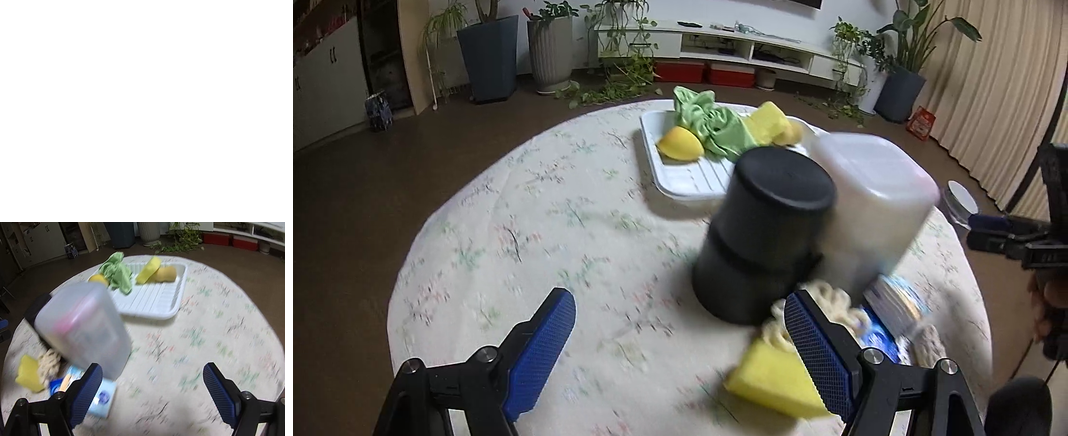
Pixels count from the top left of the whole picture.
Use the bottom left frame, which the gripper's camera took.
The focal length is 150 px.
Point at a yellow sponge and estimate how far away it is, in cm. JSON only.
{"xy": [149, 270], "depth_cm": 33.0}
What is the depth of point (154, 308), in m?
0.303
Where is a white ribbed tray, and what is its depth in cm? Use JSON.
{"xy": [166, 302], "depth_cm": 30.9}
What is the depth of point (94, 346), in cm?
16.6
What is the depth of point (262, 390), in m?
0.156
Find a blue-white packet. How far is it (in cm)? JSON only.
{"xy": [100, 400], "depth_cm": 17.0}
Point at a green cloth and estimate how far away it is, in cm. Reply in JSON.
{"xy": [117, 272], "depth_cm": 35.0}
